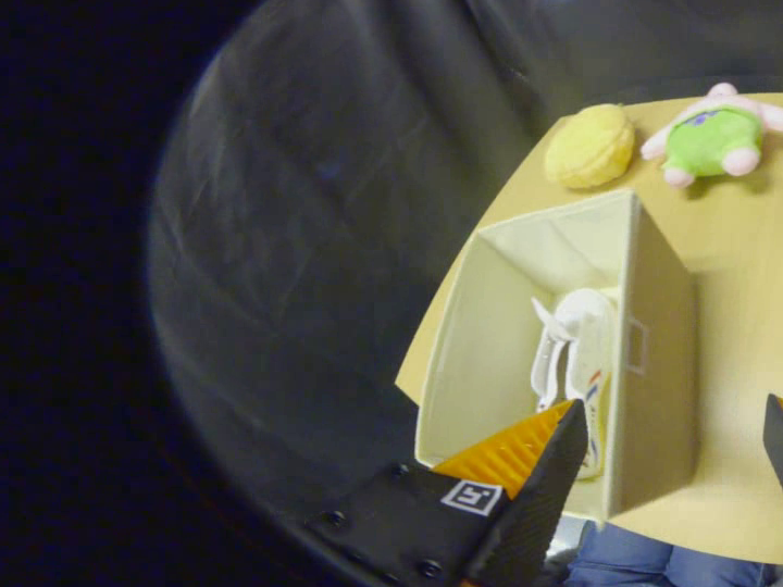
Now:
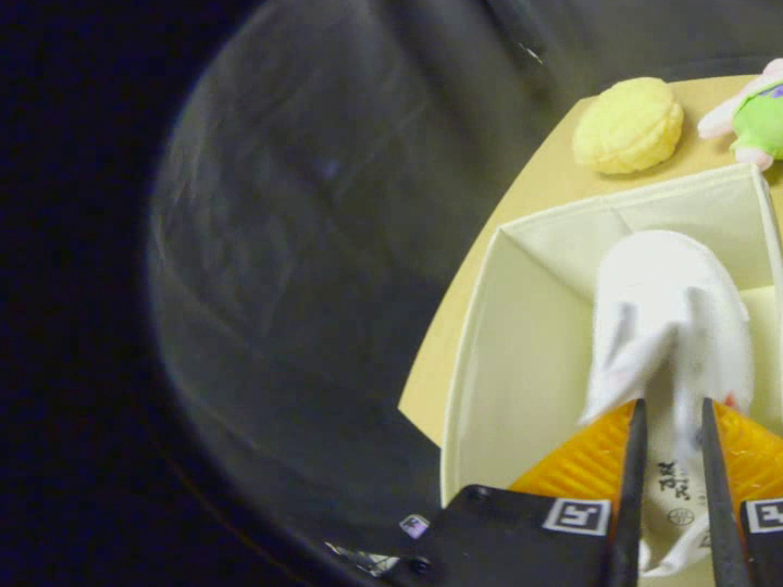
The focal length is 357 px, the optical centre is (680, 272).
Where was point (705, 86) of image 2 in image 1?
[658, 109]
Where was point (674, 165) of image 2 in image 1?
[627, 180]
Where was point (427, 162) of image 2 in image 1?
[425, 173]
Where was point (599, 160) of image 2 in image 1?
[563, 177]
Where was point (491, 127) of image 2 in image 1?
[481, 141]
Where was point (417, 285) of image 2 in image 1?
[414, 280]
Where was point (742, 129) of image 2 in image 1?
[670, 152]
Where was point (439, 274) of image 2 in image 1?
[436, 268]
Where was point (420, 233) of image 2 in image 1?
[418, 234]
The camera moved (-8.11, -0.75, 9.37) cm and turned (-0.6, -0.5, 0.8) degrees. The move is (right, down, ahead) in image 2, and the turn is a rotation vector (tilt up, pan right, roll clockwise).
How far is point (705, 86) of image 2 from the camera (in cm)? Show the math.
Same point in image 1: (658, 109)
Lens distortion: too large to triangulate
Estimated depth ≈ 58.4 cm
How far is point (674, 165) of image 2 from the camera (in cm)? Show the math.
Same point in image 1: (627, 180)
Lens distortion: too large to triangulate
Estimated depth ≈ 46.8 cm
